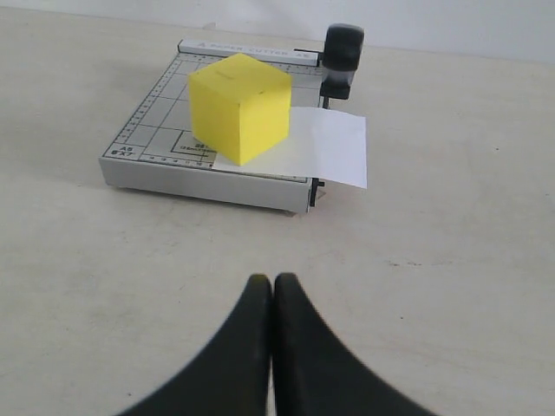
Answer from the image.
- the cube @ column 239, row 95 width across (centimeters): 8
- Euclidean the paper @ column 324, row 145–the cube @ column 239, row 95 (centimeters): 10
